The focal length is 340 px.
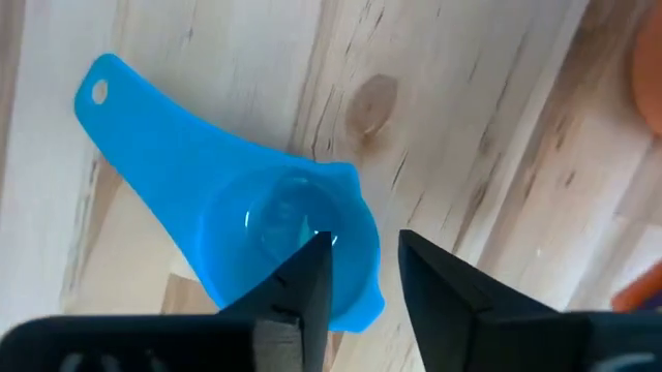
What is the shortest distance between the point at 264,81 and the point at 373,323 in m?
0.12

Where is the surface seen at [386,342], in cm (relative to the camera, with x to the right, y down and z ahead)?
(2.3, 7.3, 15.8)

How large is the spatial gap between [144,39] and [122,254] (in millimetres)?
101

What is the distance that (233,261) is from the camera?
132 millimetres

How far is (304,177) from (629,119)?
131 mm

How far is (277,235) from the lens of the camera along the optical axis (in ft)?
0.47

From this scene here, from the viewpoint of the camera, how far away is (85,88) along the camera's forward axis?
12.7 cm

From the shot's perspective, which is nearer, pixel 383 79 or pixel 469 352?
pixel 469 352

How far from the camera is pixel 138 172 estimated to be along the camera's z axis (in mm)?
121

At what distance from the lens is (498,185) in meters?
0.14

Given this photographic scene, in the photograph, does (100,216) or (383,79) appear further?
(100,216)

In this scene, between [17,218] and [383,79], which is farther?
[17,218]

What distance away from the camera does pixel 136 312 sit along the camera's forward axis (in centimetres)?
16.8

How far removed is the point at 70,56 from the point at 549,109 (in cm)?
20.7

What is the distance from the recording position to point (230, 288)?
5.01 inches

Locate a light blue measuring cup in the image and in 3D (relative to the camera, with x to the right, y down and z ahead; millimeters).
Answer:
(280, 233), at (-24, 19, 141)

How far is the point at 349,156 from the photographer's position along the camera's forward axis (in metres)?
0.14

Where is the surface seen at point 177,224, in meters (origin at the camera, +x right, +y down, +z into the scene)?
(-0.058, 0.013, 0.120)
